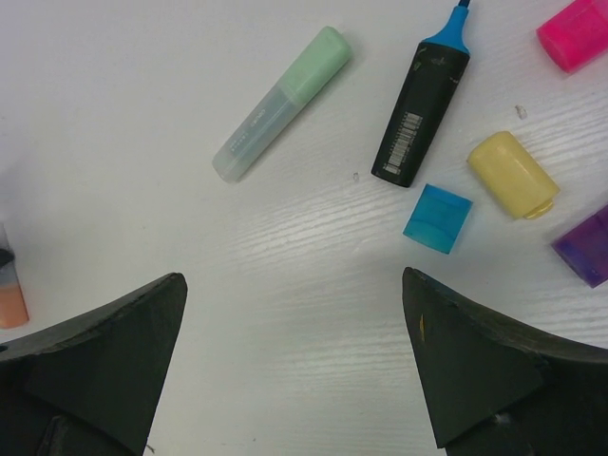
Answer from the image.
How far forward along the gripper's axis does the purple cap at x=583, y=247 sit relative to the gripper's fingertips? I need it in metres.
0.019 metres

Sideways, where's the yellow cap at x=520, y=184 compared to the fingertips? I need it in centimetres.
10.6 centimetres right

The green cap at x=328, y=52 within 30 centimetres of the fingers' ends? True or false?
true

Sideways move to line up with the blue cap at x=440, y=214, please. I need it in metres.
0.075 metres right

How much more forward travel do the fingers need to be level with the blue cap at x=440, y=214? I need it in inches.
2.0 inches

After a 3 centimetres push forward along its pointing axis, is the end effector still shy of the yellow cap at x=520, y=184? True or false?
true

